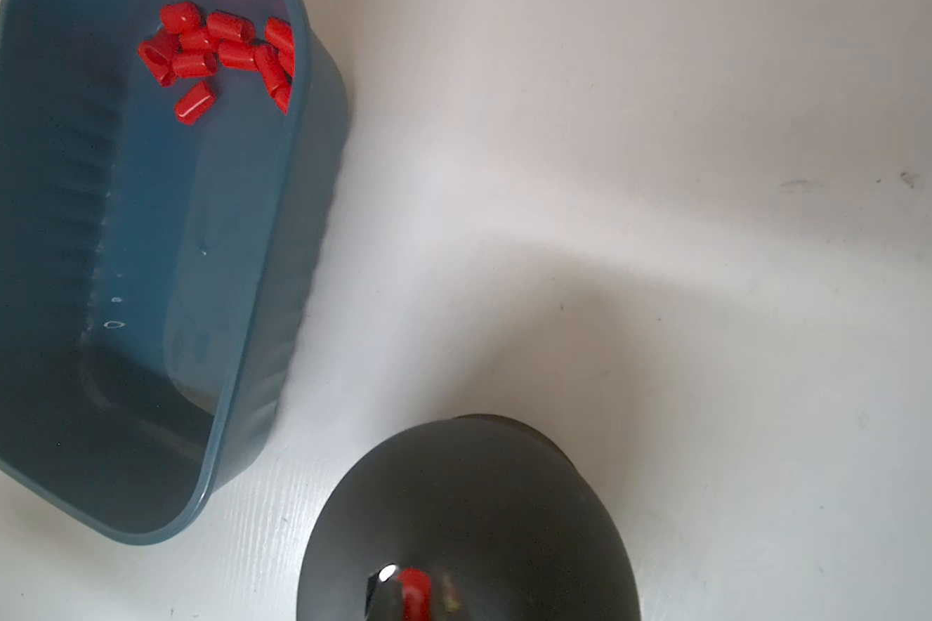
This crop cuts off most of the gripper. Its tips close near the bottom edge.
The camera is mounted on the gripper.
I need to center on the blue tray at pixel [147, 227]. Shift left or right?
left

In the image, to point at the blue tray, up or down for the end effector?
up

